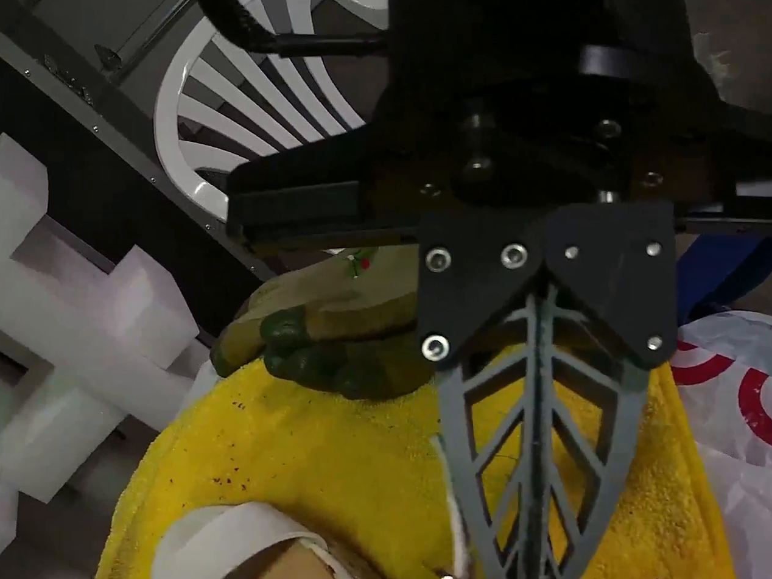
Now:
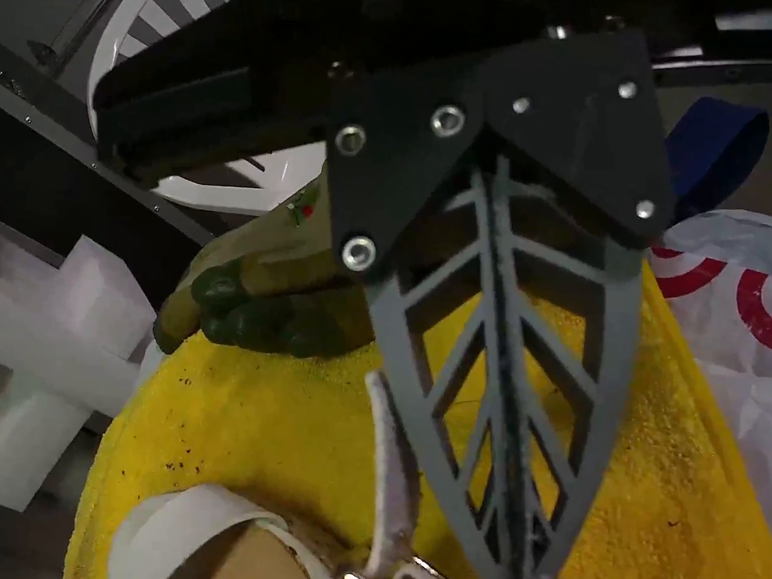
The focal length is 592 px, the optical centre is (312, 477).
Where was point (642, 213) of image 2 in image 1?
[652, 346]
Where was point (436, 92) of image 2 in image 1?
[508, 234]
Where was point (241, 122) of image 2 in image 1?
[347, 223]
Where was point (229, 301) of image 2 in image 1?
[293, 343]
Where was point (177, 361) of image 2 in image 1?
[232, 385]
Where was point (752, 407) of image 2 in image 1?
[739, 490]
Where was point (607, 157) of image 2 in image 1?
[631, 301]
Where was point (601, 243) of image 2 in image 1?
[619, 363]
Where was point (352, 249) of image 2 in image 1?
[430, 344]
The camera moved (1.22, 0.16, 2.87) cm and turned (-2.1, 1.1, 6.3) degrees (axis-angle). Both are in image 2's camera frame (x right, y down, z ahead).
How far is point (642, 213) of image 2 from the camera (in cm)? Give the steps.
Same point in image 1: (652, 346)
Lens distortion: too large to triangulate
Depth ~ 7.7 cm
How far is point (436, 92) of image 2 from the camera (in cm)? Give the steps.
Same point in image 1: (508, 234)
Lens distortion: too large to triangulate
Depth ~ 8.3 cm
